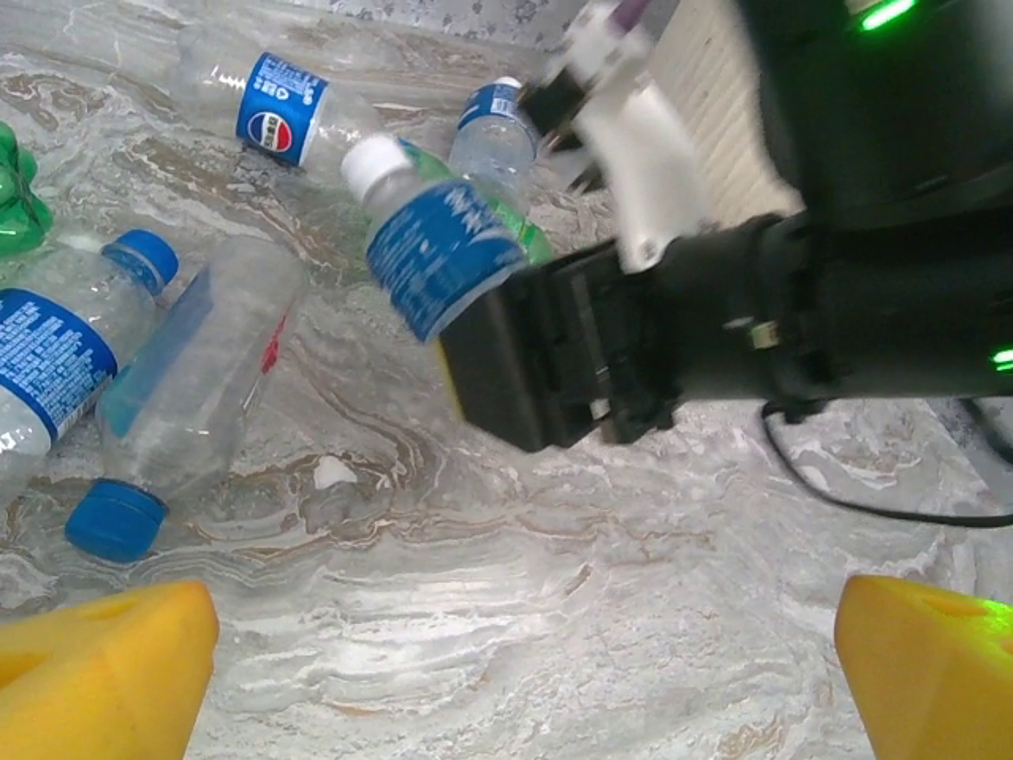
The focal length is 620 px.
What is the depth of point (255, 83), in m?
0.38
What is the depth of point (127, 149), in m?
0.38
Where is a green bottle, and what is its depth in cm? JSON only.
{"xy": [26, 220], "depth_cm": 27.9}
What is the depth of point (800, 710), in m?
0.36
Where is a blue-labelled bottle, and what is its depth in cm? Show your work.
Pixel: (440, 249)
Edge pixels: (369, 263), (469, 183)
Span in the image = sqrt((469 - 369)^2 + (263 - 183)^2) = 128 px
Physical span ≈ 5.5 cm
Depth = focal length * physical span / span in the image = 620 * 5.5 / 128 = 26.6 cm
